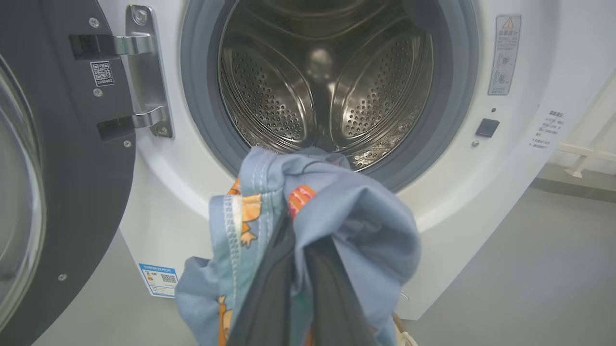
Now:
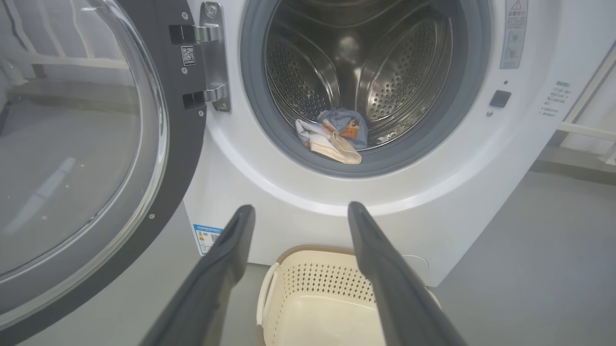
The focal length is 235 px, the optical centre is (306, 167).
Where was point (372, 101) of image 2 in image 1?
[348, 117]
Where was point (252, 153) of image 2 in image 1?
[203, 185]
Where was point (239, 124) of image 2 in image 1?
[184, 151]
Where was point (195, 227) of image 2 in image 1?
[141, 266]
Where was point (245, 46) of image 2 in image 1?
[186, 60]
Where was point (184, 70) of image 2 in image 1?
[97, 92]
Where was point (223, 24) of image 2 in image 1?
[155, 33]
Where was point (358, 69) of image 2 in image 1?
[332, 84]
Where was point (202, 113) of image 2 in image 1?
[129, 143]
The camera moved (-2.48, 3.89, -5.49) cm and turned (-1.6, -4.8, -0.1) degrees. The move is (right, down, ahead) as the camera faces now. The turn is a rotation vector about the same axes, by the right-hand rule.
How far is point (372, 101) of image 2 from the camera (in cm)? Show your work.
Same point in image 1: (348, 117)
Lens distortion: small
Corrected for the turn = (348, 117) rotated by (1.6, 4.8, 0.1) degrees = (369, 109)
Parallax in y = 109 − 101 = 8 px, too small to triangulate
Depth by eye ≈ 57.8 cm
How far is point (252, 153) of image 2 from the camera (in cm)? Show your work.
Same point in image 1: (203, 185)
Lens distortion: small
Corrected for the turn = (203, 185) rotated by (1.6, 4.8, 0.1) degrees = (226, 178)
Parallax in x = 226 − 252 = -26 px
Pixels from centre = 226 − 306 = -80 px
Depth = (focal length × move right − pixels from centre × move ahead) / parallax = (235 × (-2.48) − (-80) × (-5.49)) / (-26) = (-582.8 − 439.2) / (-26) = -1022 / (-26) = 39.3 cm
